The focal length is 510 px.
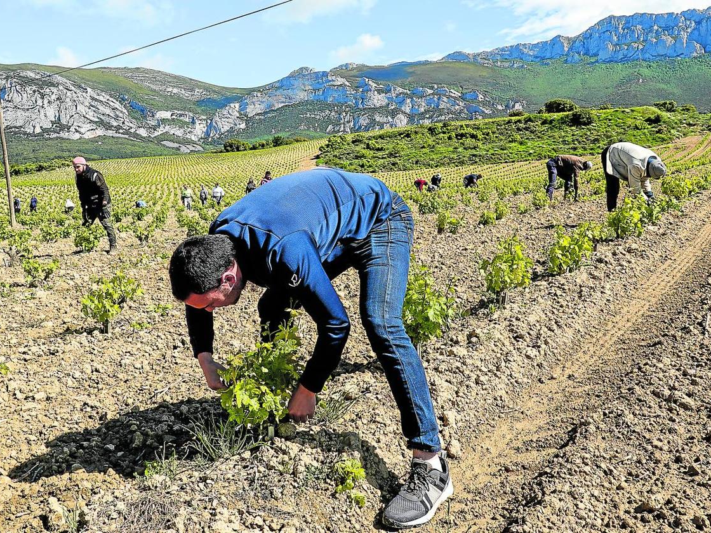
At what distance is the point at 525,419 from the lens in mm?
3754

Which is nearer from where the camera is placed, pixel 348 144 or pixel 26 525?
pixel 26 525

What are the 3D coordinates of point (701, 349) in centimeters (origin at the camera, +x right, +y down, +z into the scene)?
(296, 71, 436)

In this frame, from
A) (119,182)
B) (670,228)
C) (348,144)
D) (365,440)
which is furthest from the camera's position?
(348,144)

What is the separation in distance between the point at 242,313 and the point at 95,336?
1.55 metres

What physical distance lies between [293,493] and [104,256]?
963 centimetres

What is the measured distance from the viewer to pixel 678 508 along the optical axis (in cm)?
260

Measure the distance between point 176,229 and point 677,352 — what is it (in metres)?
15.6

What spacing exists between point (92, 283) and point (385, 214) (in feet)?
24.0

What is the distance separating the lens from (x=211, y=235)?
6.96 feet

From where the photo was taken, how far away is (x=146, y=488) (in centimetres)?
272

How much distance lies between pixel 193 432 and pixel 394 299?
167cm

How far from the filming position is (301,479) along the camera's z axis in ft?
9.38

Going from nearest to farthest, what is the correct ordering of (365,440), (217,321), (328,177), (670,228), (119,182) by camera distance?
(328,177) → (365,440) → (217,321) → (670,228) → (119,182)

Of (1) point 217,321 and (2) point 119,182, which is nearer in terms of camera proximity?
(1) point 217,321

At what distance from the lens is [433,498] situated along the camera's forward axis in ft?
8.55

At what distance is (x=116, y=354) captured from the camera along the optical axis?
4.95m

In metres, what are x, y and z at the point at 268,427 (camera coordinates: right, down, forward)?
(-0.52, 0.96, 3.08)

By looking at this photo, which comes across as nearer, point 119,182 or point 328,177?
point 328,177

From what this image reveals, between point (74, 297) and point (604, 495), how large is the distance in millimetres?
7330

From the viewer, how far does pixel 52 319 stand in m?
6.54

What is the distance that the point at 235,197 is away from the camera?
3064 cm

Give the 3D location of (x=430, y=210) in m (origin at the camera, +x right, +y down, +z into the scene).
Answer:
(2.11, -1.59, 14.49)
